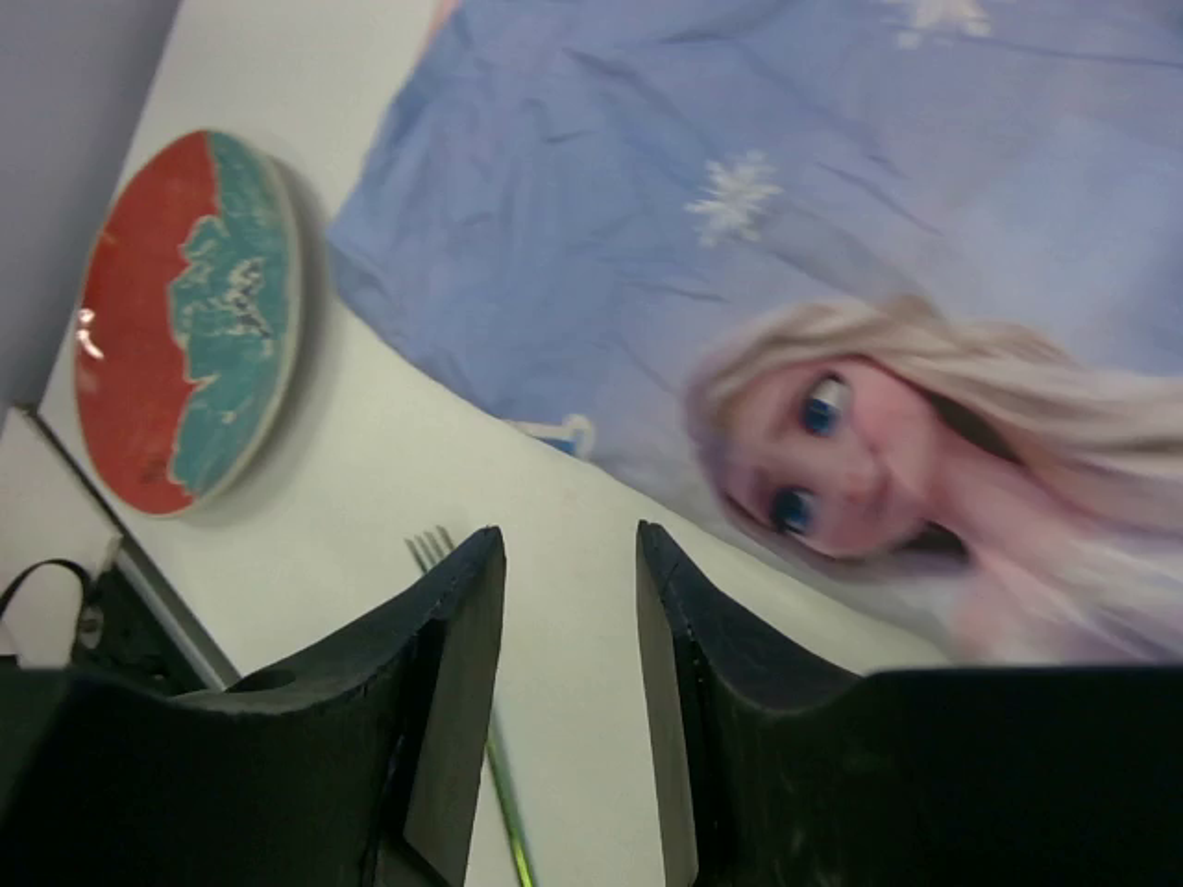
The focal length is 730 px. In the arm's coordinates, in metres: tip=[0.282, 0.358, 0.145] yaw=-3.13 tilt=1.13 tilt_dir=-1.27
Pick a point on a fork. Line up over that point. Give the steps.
Fork: pixel (433, 540)
Spot straight below the gripper: (748, 555)
Gap right in the image: about -0.143 m
Gap up in the image: about 0.011 m
Image right, in the arm's axes = (cos(yaw), sin(yaw)) = (cos(-3.13), sin(-3.13)) = (-1.000, -0.012)
Image up, in the arm's axes = (-sin(yaw), cos(yaw)) = (0.012, -1.000)
Move = gap right * image right + gap up * image up = -0.143 * (-1.000, -0.012) + 0.011 * (0.012, -1.000) = (0.143, -0.009) m
Target = tip + move = (0.282, 0.358) + (0.143, -0.009) = (0.425, 0.349) m
Distance to move = sqrt(0.143^2 + (-0.009)^2) = 0.143 m
Lined up to begin with (within 0.02 m)? 0.143 >= 0.02, so no
